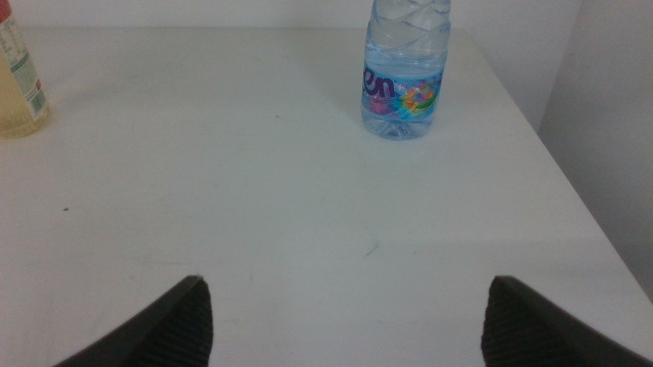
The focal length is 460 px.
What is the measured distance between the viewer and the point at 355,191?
346 millimetres

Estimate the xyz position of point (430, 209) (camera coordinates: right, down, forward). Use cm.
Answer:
(7.4, 1.9, 33.2)

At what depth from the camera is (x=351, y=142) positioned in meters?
0.40

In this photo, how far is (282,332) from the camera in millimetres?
253

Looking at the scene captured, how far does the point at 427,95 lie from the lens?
36.7cm

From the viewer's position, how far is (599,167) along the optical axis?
21.16 inches

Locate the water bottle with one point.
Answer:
(402,76)

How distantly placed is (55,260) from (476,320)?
0.844 feet

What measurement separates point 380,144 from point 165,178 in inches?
6.93

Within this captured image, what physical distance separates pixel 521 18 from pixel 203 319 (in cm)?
60.2

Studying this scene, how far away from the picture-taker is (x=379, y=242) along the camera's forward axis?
12.06 inches

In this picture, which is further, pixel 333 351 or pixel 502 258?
pixel 502 258

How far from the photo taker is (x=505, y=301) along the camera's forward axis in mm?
106

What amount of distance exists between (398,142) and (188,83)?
228 mm

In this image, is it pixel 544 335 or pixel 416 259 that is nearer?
pixel 544 335

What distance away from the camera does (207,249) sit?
0.30 m

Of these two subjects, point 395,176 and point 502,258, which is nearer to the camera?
point 502,258

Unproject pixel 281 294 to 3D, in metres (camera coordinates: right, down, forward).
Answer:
(-0.027, 0.066, 0.273)
